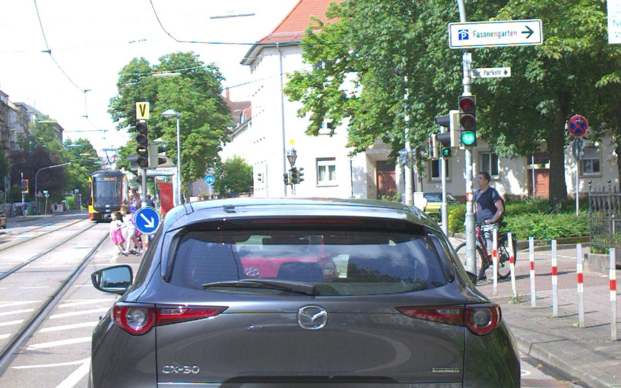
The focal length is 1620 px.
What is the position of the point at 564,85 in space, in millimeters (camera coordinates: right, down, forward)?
(6958, -2963, 44624)

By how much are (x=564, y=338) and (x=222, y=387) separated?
36.4 ft

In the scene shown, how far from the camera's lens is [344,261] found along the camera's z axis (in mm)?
8353

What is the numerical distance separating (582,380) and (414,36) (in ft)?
107

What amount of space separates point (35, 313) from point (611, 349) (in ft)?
28.7

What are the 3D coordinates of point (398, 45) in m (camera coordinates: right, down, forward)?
(2.48, -4.17, 45.69)

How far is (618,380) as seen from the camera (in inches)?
522

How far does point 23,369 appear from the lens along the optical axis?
14.2 meters

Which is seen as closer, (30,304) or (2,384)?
(2,384)

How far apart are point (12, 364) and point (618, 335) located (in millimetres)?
6127

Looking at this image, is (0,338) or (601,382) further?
(0,338)

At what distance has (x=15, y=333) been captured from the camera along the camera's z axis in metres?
18.2

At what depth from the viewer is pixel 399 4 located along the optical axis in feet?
151

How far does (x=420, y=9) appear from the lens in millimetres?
47578

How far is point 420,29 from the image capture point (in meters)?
45.4

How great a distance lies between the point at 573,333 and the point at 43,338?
18.7 feet

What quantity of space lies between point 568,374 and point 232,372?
9215 millimetres

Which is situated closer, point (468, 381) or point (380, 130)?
point (468, 381)

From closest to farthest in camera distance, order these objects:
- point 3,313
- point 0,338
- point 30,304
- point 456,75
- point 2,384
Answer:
point 2,384 → point 0,338 → point 3,313 → point 30,304 → point 456,75

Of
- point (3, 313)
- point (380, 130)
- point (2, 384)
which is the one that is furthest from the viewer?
point (380, 130)

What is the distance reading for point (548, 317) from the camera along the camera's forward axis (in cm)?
1902

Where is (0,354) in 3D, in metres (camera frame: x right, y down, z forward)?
(-3.02, 1.56, 15.66)

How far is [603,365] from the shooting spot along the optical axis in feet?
47.4
